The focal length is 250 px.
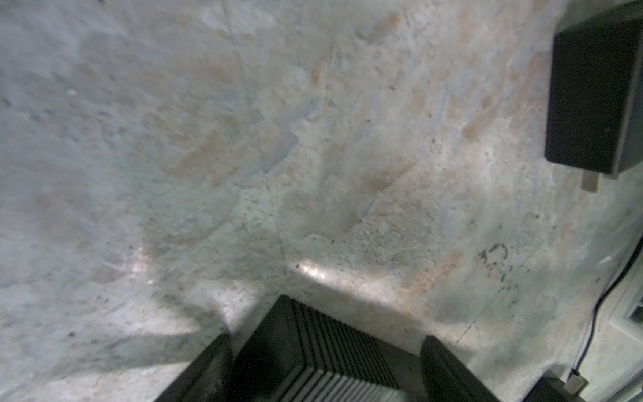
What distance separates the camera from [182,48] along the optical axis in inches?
2.45

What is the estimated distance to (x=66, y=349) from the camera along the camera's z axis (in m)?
0.078

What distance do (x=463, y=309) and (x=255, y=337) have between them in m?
0.110

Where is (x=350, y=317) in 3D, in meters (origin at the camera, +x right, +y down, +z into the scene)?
(0.013, 0.049, 0.109)

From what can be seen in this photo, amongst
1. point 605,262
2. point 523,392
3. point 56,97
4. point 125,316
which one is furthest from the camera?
point 523,392

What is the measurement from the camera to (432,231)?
0.348ft

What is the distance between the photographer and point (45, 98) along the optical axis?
2.29 inches

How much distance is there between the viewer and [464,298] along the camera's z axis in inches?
5.08

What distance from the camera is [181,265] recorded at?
0.080 metres

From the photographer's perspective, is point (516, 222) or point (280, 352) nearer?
point (280, 352)

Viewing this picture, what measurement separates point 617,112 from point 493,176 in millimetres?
40

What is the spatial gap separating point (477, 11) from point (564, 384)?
0.890 feet

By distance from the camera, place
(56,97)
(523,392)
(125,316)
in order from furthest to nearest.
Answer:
(523,392)
(125,316)
(56,97)

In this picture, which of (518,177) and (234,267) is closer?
(234,267)

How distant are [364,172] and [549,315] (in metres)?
0.179

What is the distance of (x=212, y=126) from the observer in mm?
69

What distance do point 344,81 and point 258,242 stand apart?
0.183 ft

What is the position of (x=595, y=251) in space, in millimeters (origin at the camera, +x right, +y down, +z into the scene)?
(175, 30, 152)

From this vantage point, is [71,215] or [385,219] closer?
[71,215]

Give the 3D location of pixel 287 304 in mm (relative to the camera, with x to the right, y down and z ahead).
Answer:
(-13, 37, 94)

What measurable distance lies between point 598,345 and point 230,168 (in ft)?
1.071

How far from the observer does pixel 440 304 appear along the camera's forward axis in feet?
0.409

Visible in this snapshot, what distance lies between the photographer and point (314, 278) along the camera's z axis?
97 millimetres
